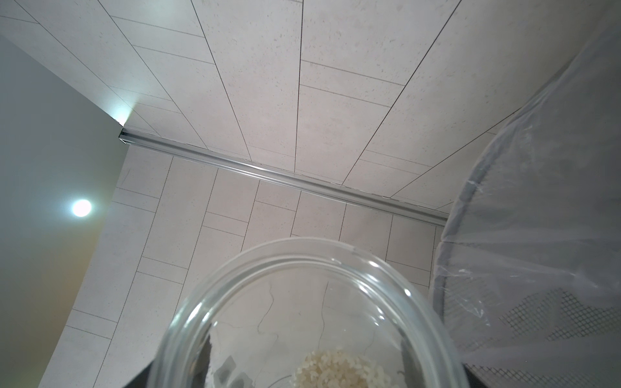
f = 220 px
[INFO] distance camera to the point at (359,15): 198 mm
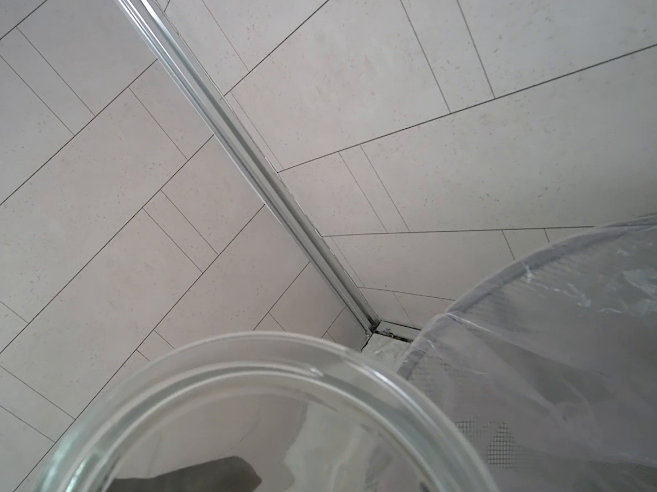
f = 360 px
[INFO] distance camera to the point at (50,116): 429 mm
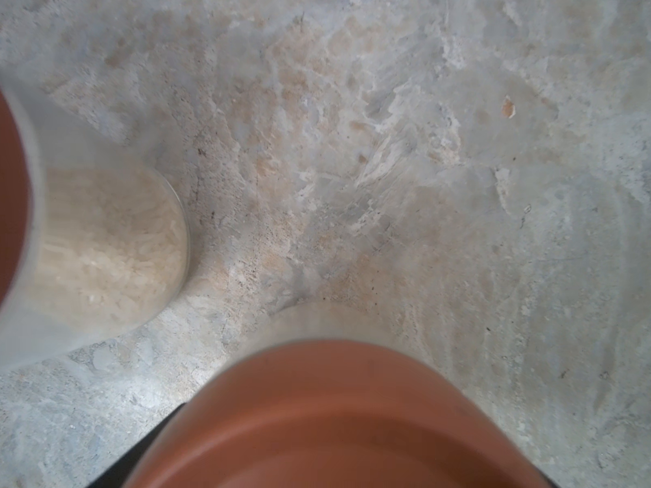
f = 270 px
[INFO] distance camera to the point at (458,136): 160 mm
